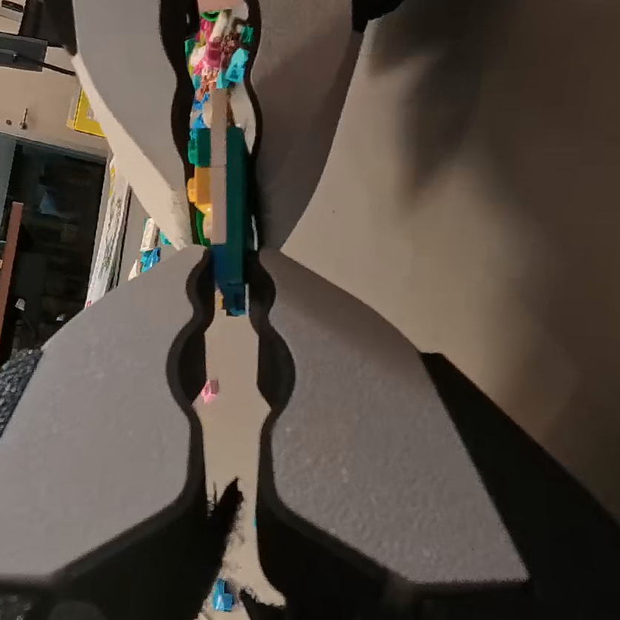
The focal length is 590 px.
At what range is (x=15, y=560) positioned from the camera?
0.201 feet

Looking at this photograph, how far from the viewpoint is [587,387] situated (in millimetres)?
109

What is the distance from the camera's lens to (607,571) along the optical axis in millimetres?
70

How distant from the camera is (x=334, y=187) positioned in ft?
0.652

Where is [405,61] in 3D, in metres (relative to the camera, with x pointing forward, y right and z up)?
(0.174, 0.026, 0.071)

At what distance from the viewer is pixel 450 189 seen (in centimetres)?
14.9

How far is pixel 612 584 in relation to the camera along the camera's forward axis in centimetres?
6.9

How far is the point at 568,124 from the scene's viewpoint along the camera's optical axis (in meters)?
0.122

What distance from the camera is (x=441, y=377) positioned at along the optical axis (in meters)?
0.095

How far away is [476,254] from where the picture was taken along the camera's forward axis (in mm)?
137
